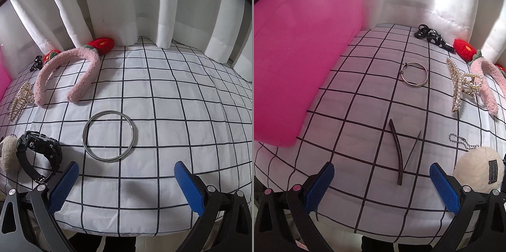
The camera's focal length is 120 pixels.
Of the point at [387, 82] and the brown hair clip located at [399, 153], the camera is farther from the point at [387, 82].
In this image, the depth of the point at [326, 49] is roughly 13.0cm.
Of the two, the point at [453, 130] and the point at [367, 202], the farther is the point at [453, 130].
The point at [387, 82] lies at a distance from the brown hair clip located at [399, 153] of about 9.4cm.
The point at [346, 70] appears at a camera distance of 16.5cm.
From the point at [326, 49] to the point at [453, 130] it is 20.3cm.
